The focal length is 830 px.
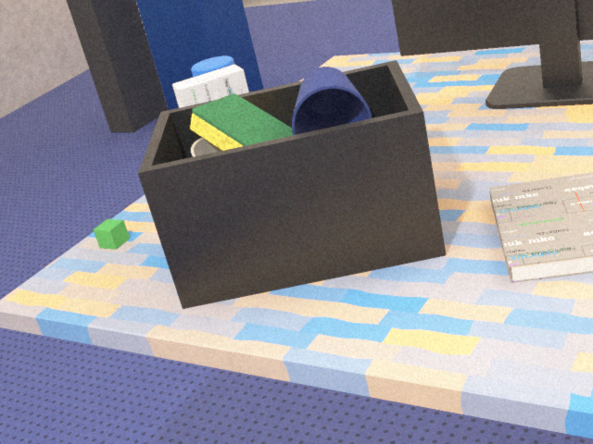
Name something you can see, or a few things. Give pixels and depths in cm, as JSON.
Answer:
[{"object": "cube", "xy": [111, 234], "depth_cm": 110.2}, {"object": "sponge", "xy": [235, 123], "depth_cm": 93.4}]

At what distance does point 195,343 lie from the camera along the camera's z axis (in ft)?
2.84

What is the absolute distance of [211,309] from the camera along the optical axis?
3.014 ft

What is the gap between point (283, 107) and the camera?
1.03m

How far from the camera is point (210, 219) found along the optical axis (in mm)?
885

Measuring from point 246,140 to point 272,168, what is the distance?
0.07 m

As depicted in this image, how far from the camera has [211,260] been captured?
2.974 feet

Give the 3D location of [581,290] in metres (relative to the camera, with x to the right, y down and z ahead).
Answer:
(0.274, 0.066, 0.799)

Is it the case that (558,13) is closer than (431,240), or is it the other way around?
(431,240)

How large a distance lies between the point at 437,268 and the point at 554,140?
1.123ft

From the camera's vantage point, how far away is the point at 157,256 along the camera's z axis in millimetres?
1066

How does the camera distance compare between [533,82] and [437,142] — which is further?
[533,82]

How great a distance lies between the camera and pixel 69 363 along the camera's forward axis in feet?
7.84

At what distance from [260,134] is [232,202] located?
0.311 feet

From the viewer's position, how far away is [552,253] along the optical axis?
831 mm

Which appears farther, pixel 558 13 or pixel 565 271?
pixel 558 13

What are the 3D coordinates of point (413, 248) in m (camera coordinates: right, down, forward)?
(0.128, 0.029, 0.907)

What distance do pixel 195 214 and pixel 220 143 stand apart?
9.7 cm
